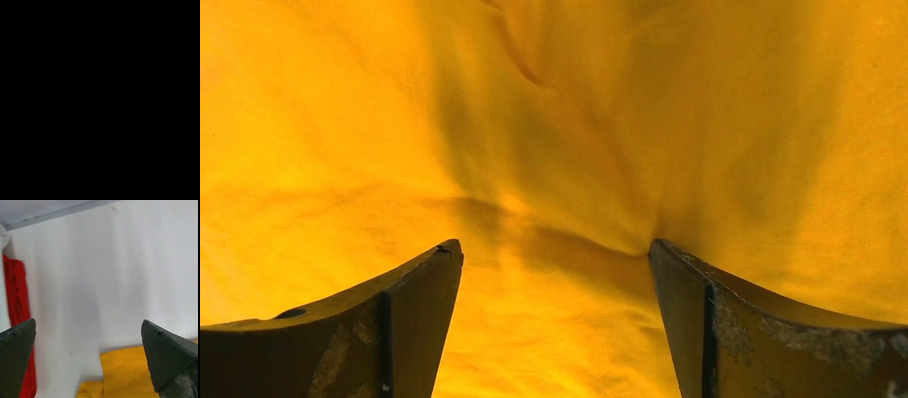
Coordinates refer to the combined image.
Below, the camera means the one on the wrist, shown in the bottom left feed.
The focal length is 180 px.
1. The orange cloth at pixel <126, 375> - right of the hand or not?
Yes.
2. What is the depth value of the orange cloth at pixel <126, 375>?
9.2 inches.
